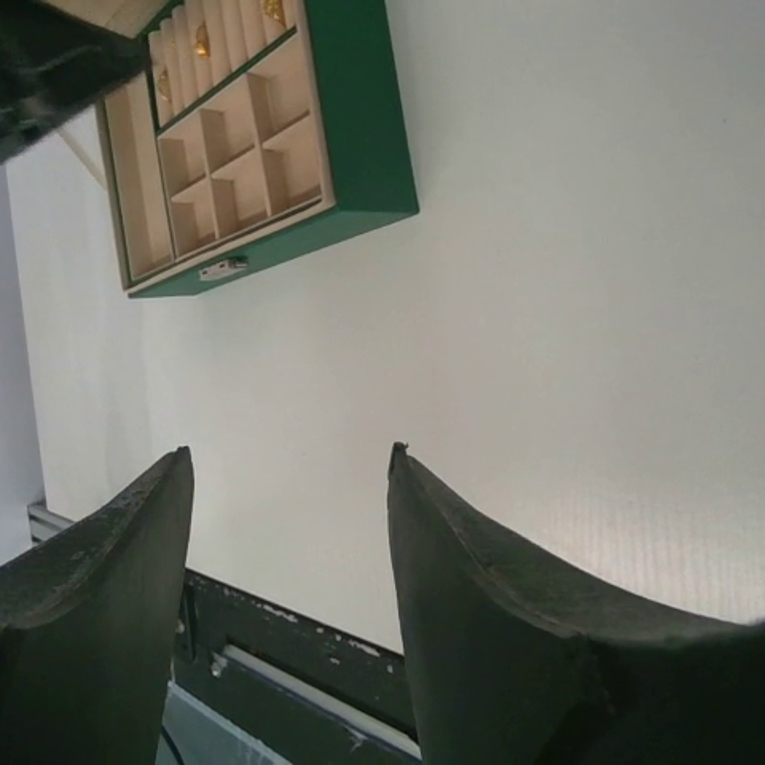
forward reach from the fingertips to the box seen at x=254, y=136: 25.6 cm.
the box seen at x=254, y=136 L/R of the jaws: Left.
